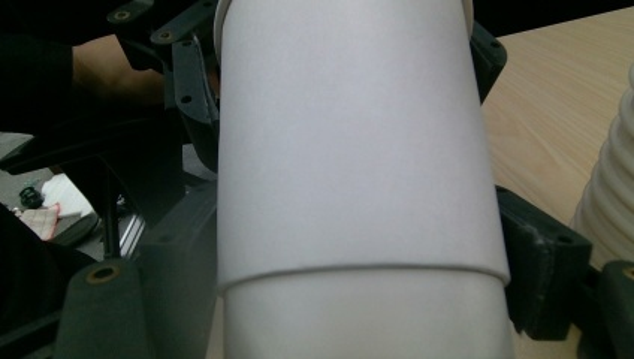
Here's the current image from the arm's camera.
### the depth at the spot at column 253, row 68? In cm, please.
6.9 centimeters

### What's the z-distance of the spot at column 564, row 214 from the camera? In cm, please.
20.8 centimeters

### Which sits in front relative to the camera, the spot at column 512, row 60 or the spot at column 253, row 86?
the spot at column 253, row 86

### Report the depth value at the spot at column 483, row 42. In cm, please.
10.8 centimeters

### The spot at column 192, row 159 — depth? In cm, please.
167.3 centimeters

